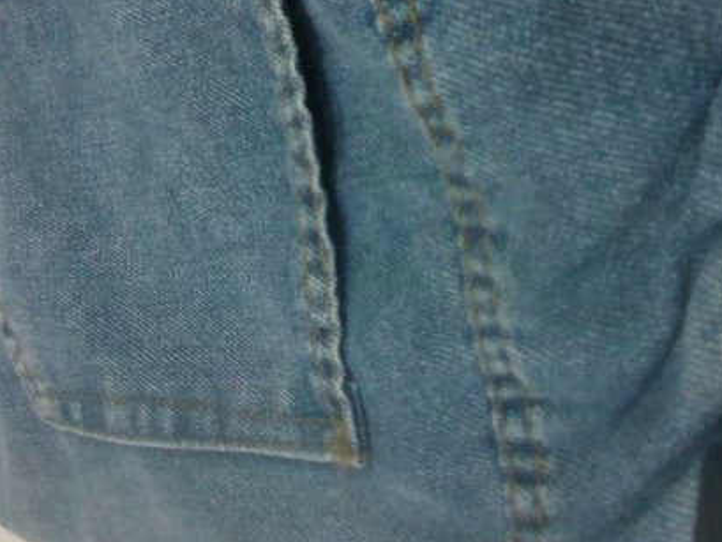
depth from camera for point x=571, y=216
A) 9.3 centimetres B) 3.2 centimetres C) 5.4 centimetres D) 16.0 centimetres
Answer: D
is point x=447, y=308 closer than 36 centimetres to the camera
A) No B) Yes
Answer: B
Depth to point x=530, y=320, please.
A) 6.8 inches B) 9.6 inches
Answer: A
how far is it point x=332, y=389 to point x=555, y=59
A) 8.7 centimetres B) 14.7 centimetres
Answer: A
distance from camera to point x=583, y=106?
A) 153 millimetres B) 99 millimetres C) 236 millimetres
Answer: A
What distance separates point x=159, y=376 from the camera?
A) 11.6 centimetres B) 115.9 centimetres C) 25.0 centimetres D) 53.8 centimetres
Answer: C
